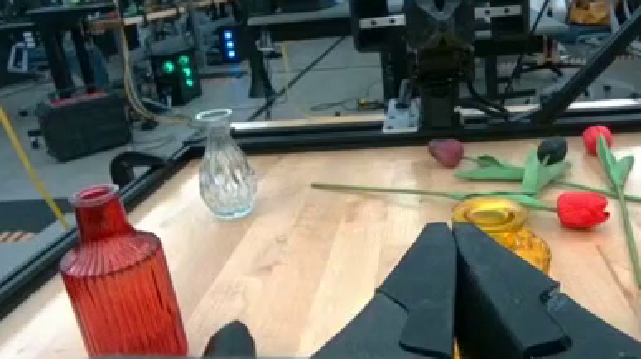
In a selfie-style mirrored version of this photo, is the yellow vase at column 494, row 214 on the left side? yes
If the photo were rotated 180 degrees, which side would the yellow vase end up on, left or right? left
